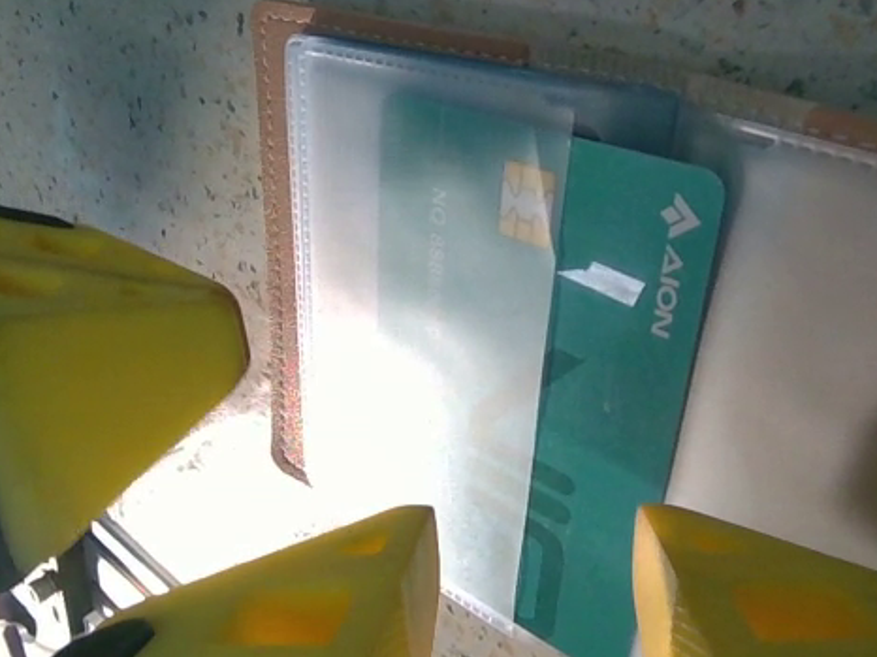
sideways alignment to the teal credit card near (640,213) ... right 0.013 m
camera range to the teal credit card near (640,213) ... 0.090 m
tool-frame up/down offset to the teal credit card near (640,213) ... up 0.038 m
